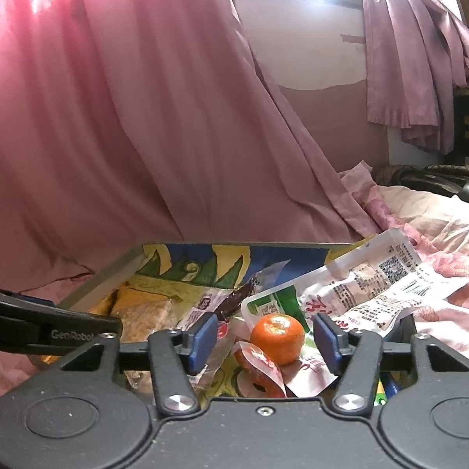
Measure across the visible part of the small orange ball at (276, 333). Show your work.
Physical size ≈ 3.3 cm
Edge pixels: (260, 319), (299, 353)
Size in the image = sqrt((299 - 260)^2 + (353 - 319)^2) = 52 px
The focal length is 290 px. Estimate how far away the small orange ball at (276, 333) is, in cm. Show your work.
Depth = focal length * physical size / size in the image = 290 * 3.3 / 52 = 18.4 cm
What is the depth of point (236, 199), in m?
0.54
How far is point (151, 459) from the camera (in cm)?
3.9
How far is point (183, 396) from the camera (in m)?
0.06
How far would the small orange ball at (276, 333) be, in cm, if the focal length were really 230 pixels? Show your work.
Depth = focal length * physical size / size in the image = 230 * 3.3 / 52 = 14.6 cm
